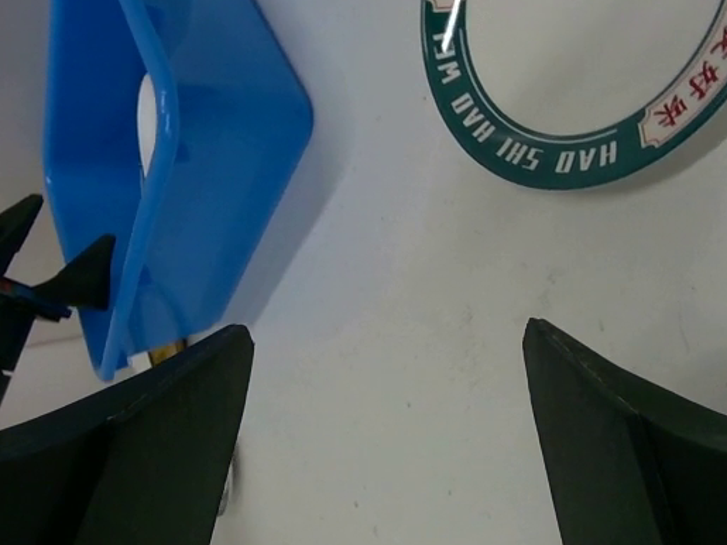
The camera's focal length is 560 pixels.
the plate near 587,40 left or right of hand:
Right
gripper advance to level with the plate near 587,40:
155 millimeters
